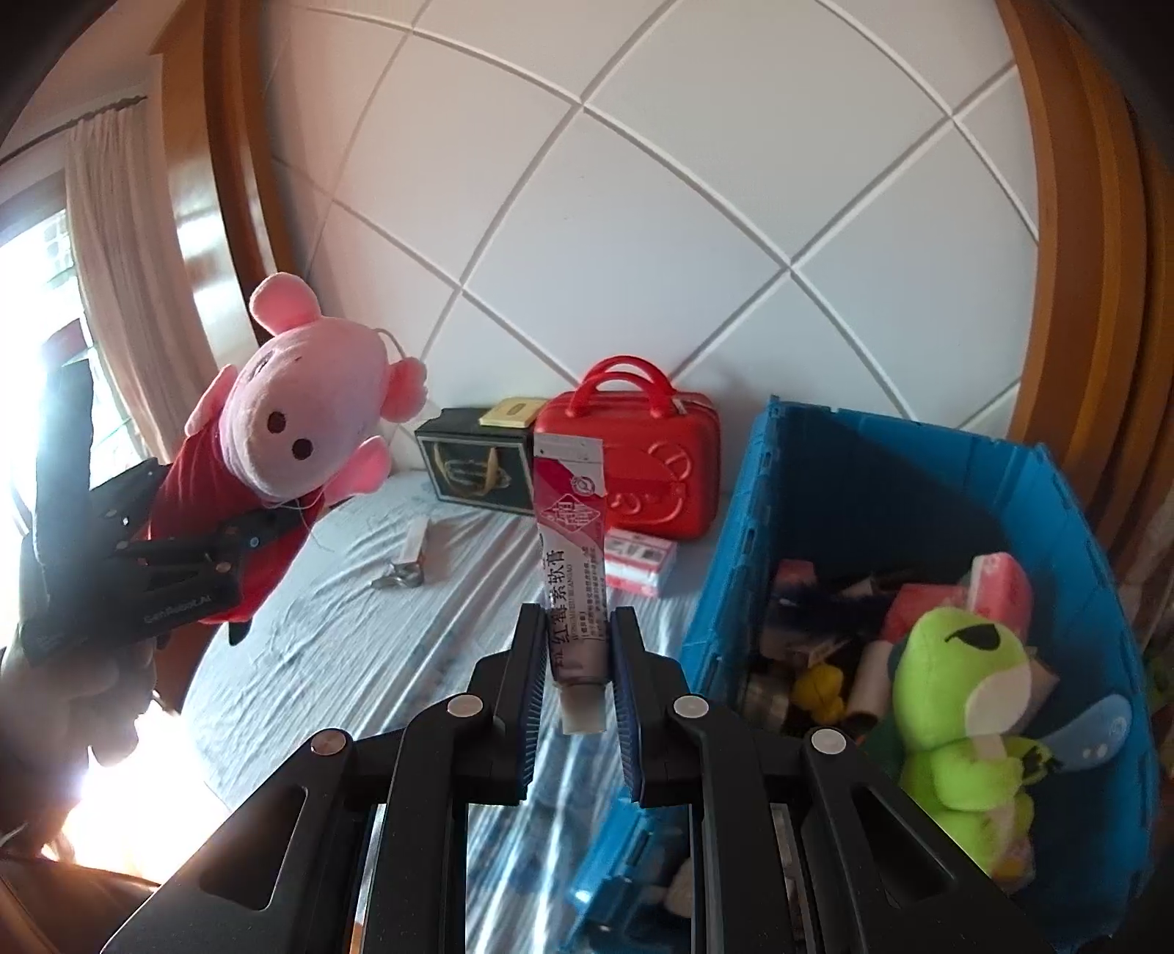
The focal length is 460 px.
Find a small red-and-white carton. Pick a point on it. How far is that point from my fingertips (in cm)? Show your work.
Where the fingertips would meet: at (586, 623), depth ≈ 12.9 cm
Small red-and-white carton: at (639, 562), depth ≈ 67.7 cm
Ahead = object depth - fingertip depth = 67.7 - 12.9 = 54.8 cm
Right of the fingertips ≈ 8.5 cm
Down from the fingertips ≈ 6.0 cm
Total distance = √(ahead² + right² + down²) = √(54.8² + 8.5² + 6.0²) = 55.8 cm
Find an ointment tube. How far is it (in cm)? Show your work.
Location: (571, 544)
Edges: (545, 583), (605, 582)
Size in pixels = √((605 - 545)² + (583 - 582)²) = 60 px
Actual size ≈ 1.8 cm
Depth = focal length · actual size / size in pixels = 460 · 1.8 / 60 = 13.8 cm
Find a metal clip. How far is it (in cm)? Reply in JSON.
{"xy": [400, 578], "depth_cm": 77.2}
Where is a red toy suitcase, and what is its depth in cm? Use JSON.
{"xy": [645, 456], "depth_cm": 67.7}
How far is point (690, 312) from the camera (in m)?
0.69
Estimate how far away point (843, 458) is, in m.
0.52
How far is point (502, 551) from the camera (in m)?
0.82
